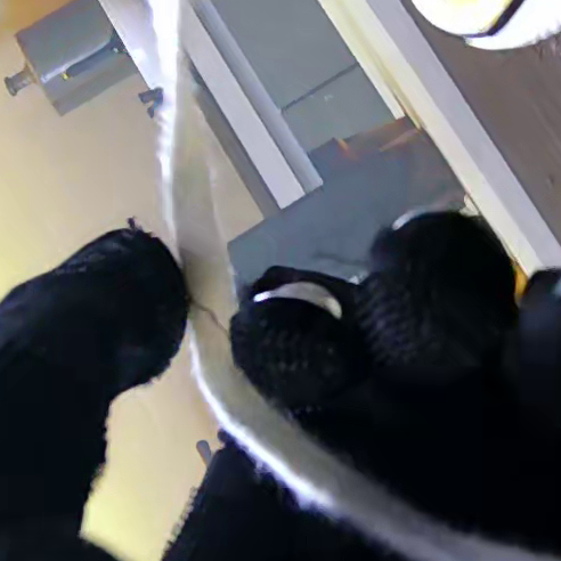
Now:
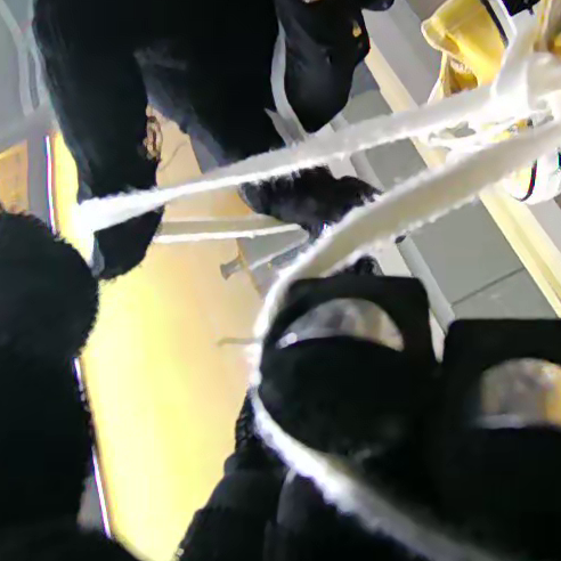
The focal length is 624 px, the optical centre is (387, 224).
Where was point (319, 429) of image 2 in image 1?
on the gripper
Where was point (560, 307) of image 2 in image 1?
[396, 107]
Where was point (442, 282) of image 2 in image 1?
[270, 85]
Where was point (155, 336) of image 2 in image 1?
out of view
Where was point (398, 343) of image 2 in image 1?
on the gripper
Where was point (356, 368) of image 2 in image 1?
on the gripper
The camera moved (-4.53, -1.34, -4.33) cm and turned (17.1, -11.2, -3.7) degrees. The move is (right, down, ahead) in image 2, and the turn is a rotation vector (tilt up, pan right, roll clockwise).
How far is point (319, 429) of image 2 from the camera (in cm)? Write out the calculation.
In image 1: it moves with the camera, so can't triangulate
Depth ≈ 6.8 cm
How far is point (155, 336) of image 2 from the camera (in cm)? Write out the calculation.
In image 1: out of view, so can't triangulate
Depth ≈ 67.2 cm
